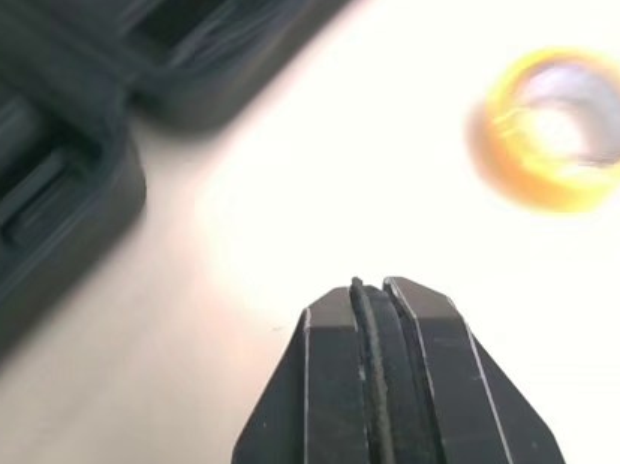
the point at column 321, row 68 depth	18.2 cm
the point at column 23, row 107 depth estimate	15.4 cm
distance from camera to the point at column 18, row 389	14.4 cm
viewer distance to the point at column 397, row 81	18.0 cm
